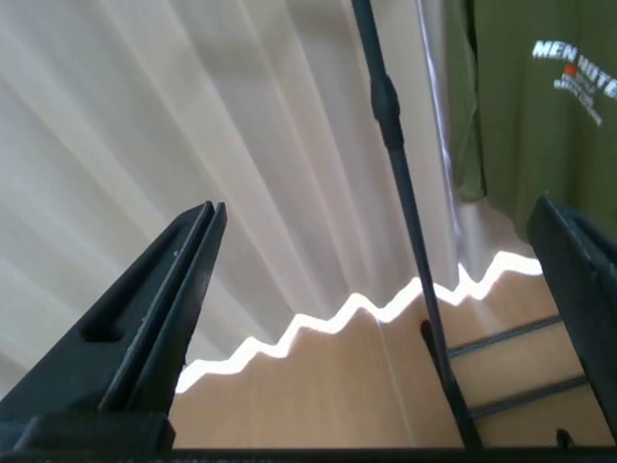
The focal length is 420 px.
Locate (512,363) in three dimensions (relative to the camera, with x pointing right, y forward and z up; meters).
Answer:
(0.519, 1.015, -0.336)

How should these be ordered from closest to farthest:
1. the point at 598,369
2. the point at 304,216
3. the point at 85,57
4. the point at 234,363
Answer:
1. the point at 598,369
2. the point at 85,57
3. the point at 304,216
4. the point at 234,363

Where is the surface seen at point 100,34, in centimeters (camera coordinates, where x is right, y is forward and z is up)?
(-30.6, 64.1, 29.3)

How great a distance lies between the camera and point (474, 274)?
3.755 ft

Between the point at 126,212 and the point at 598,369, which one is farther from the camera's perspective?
the point at 126,212

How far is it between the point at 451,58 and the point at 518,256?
64.9 centimetres

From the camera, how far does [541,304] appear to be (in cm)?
108.7

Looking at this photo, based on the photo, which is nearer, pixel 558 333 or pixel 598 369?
pixel 598 369

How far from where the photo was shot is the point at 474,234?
103.3cm

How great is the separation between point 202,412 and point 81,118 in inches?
34.47

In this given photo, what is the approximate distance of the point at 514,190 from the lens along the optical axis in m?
0.856

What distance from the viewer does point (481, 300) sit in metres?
1.156

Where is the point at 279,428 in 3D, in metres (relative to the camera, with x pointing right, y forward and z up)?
(-0.076, 1.115, -0.526)

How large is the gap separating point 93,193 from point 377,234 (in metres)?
0.599

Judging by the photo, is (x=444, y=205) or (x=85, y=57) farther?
(x=444, y=205)

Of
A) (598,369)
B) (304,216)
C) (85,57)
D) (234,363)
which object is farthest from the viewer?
(234,363)

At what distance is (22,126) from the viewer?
2.369ft

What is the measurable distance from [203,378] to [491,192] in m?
0.990

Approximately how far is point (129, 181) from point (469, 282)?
0.914 metres

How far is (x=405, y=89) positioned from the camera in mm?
748

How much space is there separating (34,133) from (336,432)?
0.919m

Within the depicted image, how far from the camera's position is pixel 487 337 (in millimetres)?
1074

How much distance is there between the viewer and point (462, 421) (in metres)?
0.953
